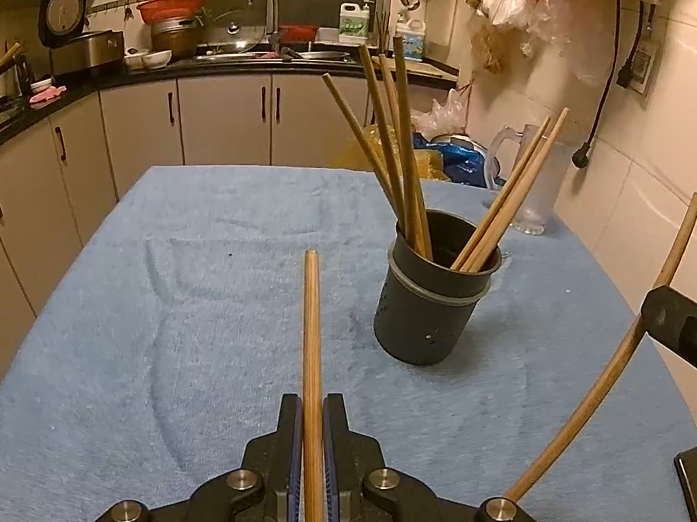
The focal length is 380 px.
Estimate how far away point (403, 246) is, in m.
0.252
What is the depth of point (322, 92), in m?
1.255
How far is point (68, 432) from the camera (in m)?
0.222
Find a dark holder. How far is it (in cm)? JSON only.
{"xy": [426, 304], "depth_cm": 25.7}
